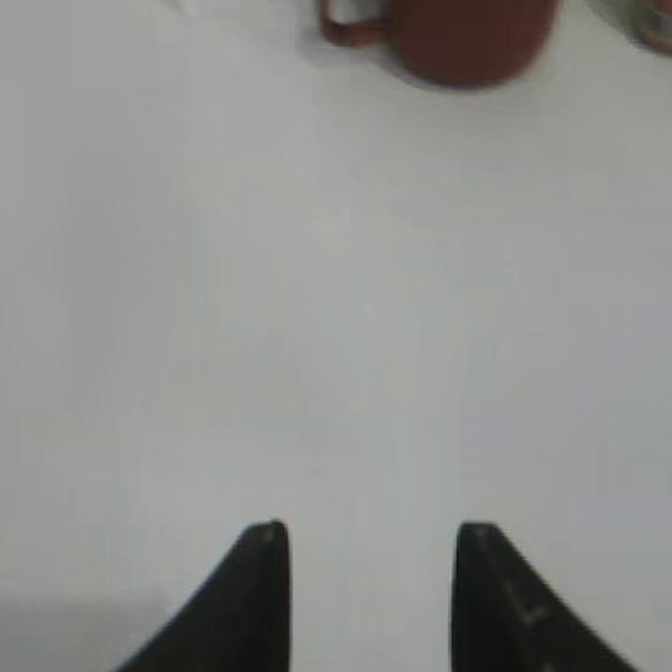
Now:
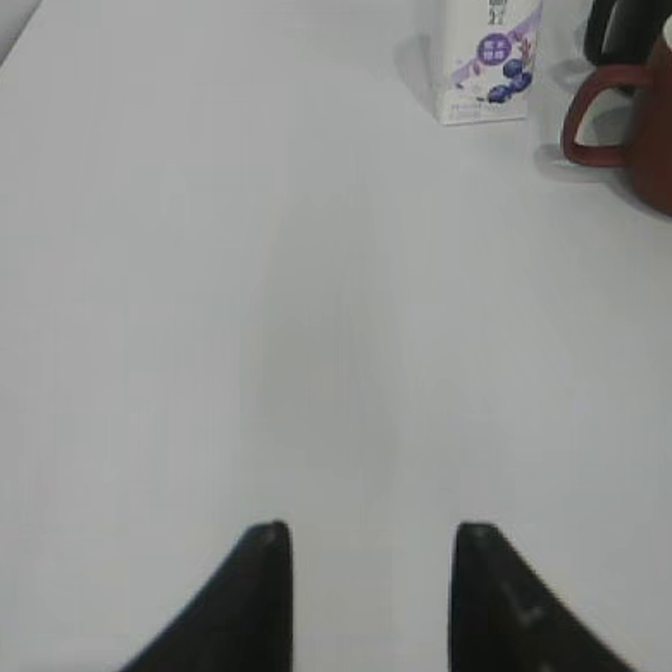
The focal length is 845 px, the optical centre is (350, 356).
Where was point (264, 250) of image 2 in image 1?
[17, 203]
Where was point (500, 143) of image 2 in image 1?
[256, 32]
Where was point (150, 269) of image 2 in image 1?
out of view
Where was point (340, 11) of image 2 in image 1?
out of view
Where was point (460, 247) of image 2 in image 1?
[236, 158]
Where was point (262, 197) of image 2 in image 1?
[1, 140]
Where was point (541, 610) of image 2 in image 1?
on the gripper
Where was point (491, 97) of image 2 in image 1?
out of view
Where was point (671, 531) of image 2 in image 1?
[495, 416]
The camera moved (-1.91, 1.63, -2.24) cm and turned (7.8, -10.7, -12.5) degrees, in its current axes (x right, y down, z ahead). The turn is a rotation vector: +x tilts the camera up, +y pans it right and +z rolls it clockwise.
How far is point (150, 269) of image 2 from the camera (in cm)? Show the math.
Same point in image 1: out of view, so can't triangulate
Estimated depth ≈ 42.5 cm
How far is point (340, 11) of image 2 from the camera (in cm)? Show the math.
Same point in image 1: out of view, so can't triangulate
Estimated depth ≈ 60.7 cm
